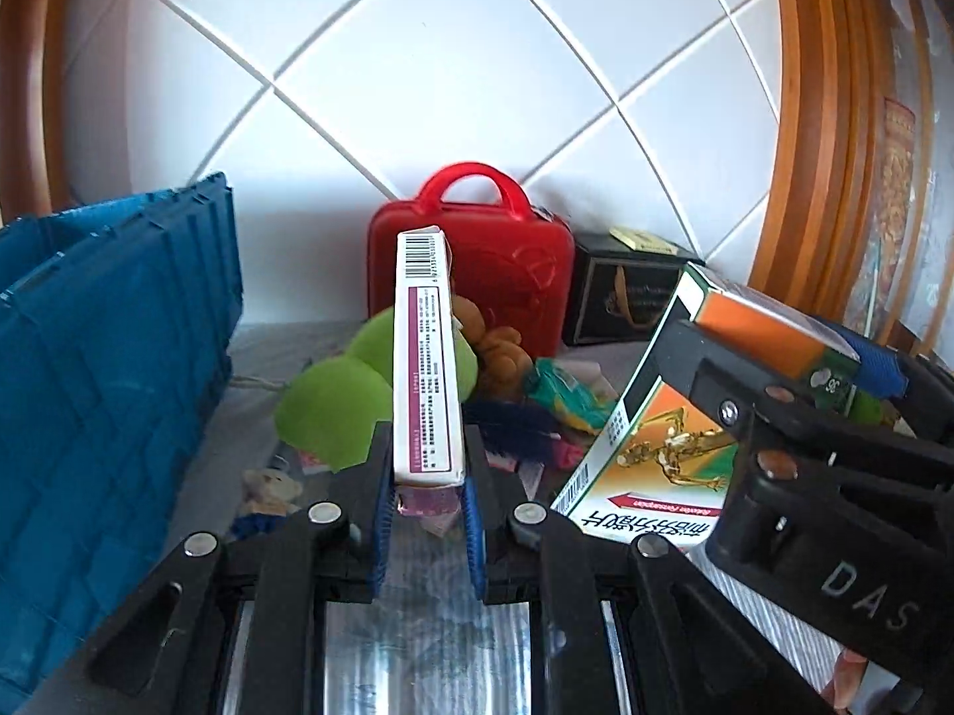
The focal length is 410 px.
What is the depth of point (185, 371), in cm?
33.7
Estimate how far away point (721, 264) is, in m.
0.78
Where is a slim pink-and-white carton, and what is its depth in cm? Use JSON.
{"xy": [426, 362], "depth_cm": 12.2}
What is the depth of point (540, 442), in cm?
40.3
